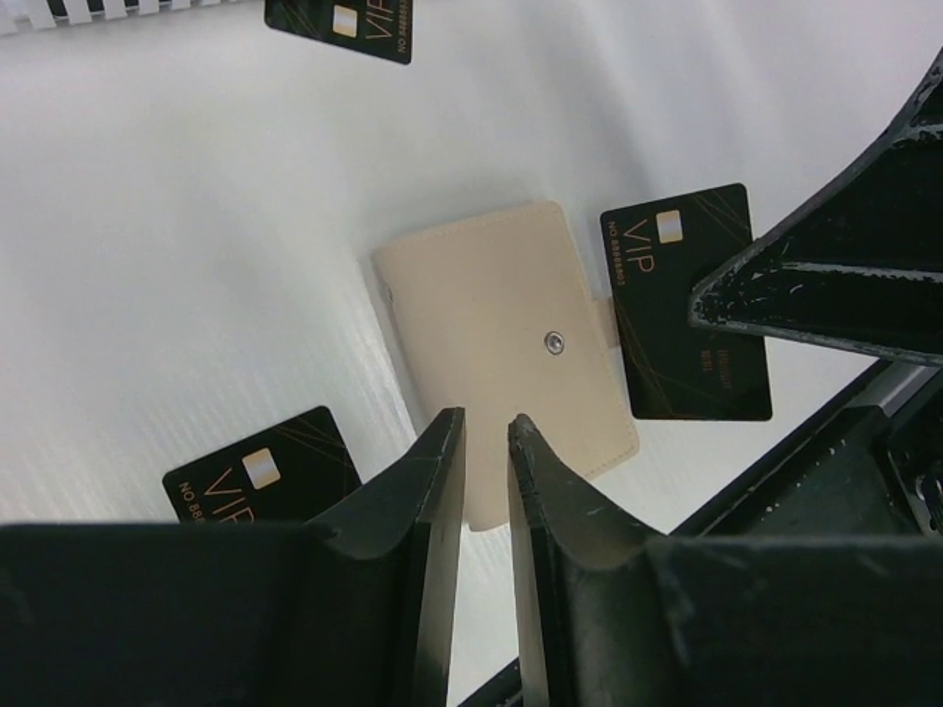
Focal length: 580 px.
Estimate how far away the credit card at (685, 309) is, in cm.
21.3
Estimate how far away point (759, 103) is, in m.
0.30
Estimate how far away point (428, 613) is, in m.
0.07
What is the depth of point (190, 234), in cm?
18.1
